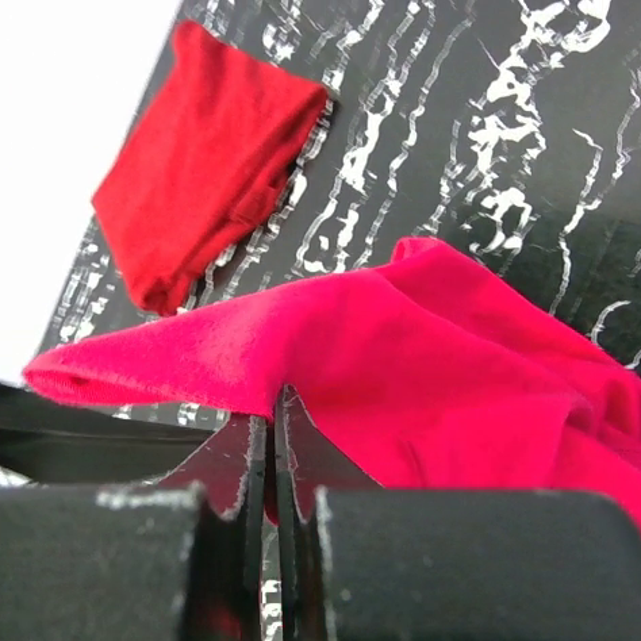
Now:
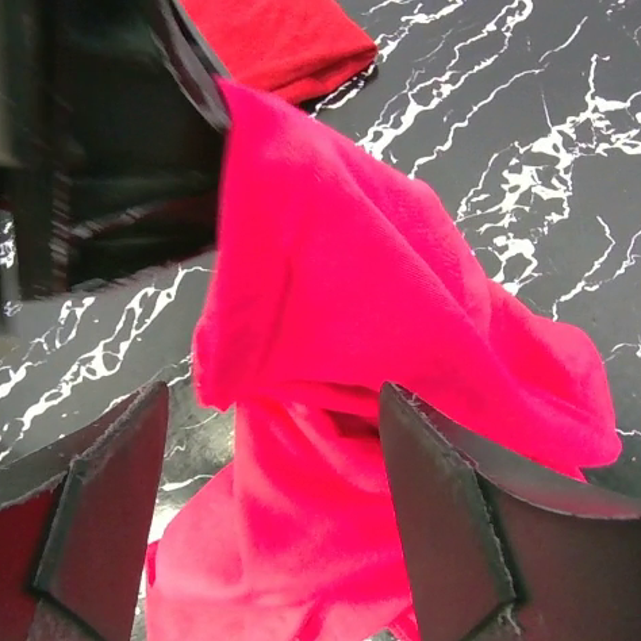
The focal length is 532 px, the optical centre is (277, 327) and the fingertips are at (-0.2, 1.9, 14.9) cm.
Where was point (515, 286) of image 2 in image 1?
[518, 239]
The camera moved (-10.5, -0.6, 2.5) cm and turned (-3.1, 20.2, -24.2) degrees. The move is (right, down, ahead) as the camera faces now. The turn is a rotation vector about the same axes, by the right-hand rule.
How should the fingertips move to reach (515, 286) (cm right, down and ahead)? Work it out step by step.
In image 1: (518, 239)
Lens distortion: small
Corrected for the turn = (518, 239) rotated by (3.1, -20.2, 24.2) degrees = (340, 280)
Disparity in x = 340 - 515 = -175 px
Pixels from centre = 340 - 277 = 63 px
Depth = (focal length * move right - pixels from centre * move ahead) / disparity = (532 * (-10.5) - 63 * 2.5) / (-175) = (-5586 - 157.5) / (-175) = -5743.5 / (-175) = 32.8 cm
Right of the camera ~ 14.9 cm
Down from the camera ~ -2.6 cm
From the fingertips = (right, down, depth) - fingertips = (14.9, -2.6, 32.8) - (-0.2, 1.9, 14.9) = (15.1, -4.5, 17.9) cm
Between the fingers? no
